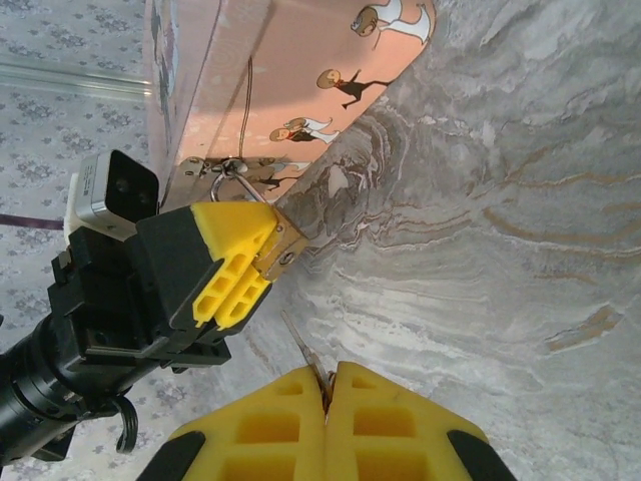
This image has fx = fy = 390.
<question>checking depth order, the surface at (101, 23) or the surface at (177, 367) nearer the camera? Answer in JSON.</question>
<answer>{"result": "surface at (177, 367)"}</answer>
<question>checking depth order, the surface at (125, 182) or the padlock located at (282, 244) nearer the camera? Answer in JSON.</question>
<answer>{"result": "padlock located at (282, 244)"}</answer>
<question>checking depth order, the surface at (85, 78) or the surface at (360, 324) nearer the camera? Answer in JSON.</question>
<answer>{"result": "surface at (360, 324)"}</answer>
